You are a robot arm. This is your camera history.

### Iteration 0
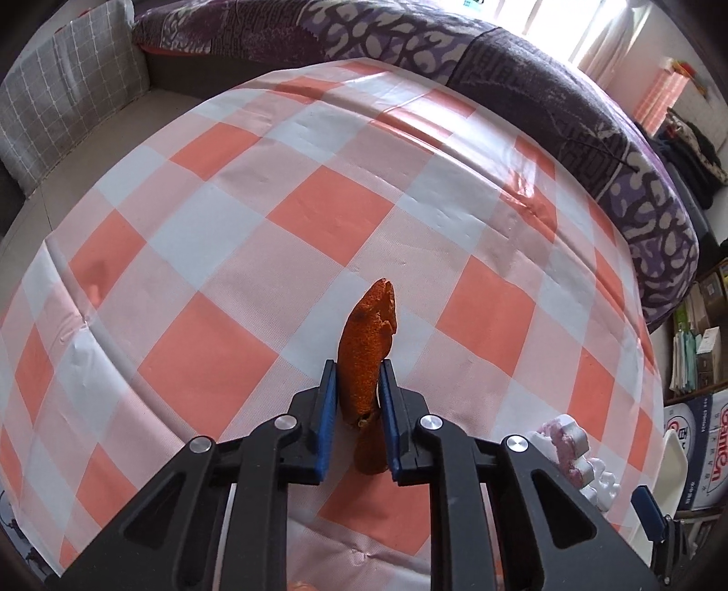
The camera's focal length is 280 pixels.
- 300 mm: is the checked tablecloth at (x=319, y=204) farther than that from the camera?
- No.

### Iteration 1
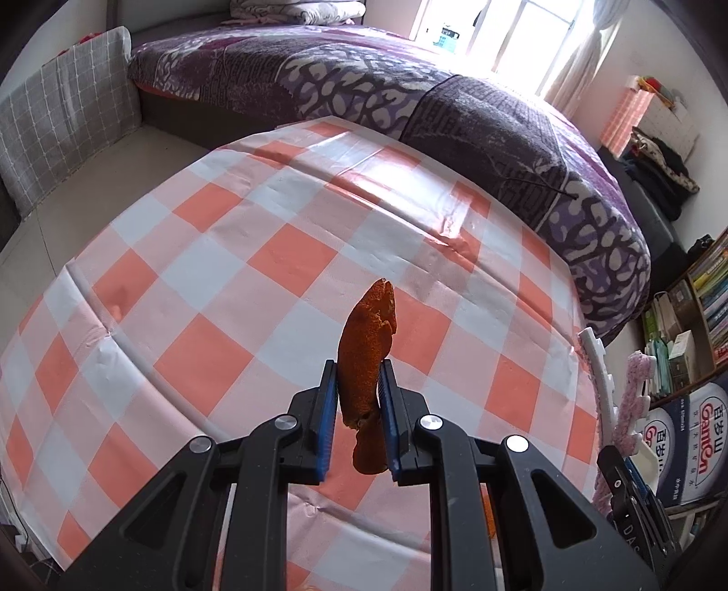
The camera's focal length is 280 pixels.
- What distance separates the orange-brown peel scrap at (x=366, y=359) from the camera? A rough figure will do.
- 102 mm.
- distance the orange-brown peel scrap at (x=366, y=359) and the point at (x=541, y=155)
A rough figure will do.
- 431 mm.
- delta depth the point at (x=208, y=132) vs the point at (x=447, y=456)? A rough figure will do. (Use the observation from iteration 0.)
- 112 mm.
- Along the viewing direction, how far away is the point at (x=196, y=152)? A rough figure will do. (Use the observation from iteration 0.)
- 163 mm.

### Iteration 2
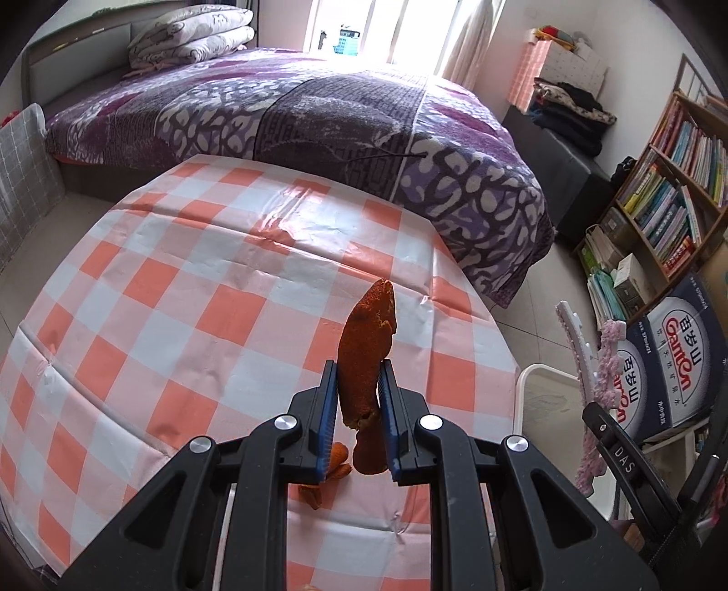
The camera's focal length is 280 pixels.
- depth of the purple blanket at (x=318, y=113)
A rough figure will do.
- 390 mm.

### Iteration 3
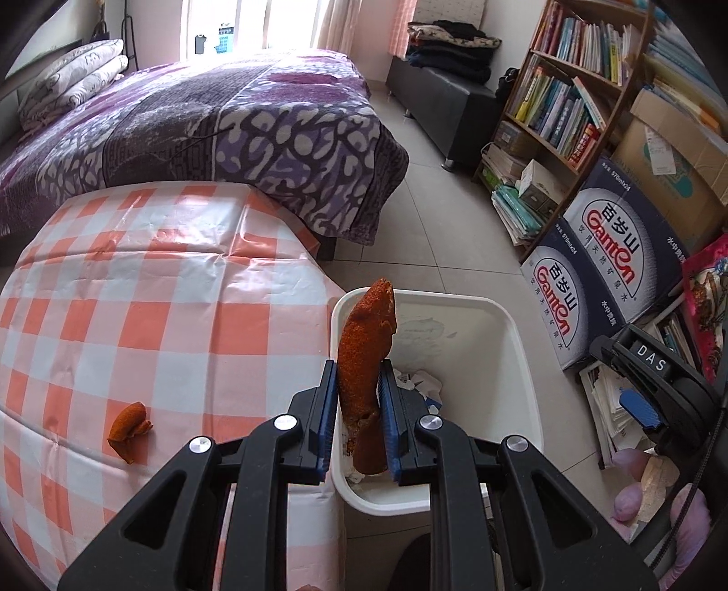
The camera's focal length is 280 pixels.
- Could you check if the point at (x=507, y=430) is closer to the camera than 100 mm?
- No.
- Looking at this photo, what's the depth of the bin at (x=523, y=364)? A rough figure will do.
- 276 mm.
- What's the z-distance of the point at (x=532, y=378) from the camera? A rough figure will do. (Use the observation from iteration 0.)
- 139 mm.
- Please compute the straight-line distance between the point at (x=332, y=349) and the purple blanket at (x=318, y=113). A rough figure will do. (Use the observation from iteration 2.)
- 385 mm.

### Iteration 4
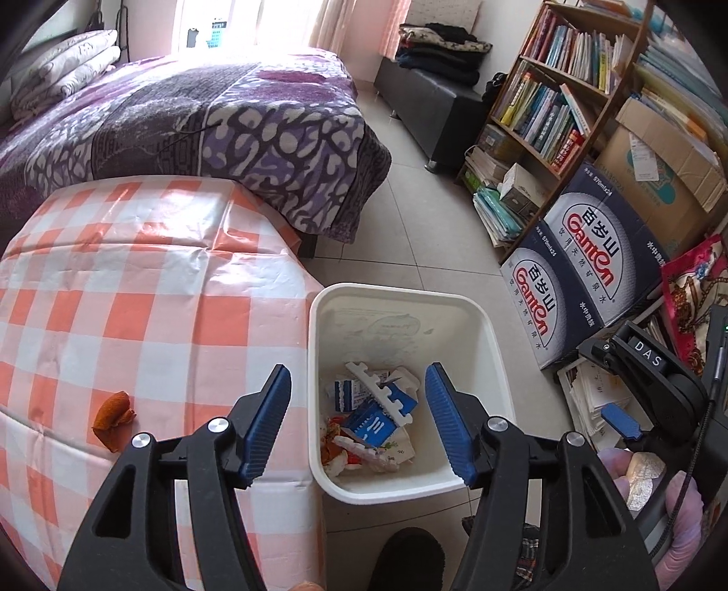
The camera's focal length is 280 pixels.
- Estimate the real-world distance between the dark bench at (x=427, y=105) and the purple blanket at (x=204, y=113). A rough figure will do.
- 1042 mm.
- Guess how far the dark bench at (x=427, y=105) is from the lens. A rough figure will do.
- 1005 mm.
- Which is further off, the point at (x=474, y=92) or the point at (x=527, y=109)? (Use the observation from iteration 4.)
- The point at (x=474, y=92).
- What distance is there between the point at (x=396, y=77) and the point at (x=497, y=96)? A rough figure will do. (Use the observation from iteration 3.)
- 1173 mm.
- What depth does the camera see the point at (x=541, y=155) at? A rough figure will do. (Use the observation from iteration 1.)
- 321 mm.
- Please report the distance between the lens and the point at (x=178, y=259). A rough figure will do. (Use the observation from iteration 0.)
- 133 mm.
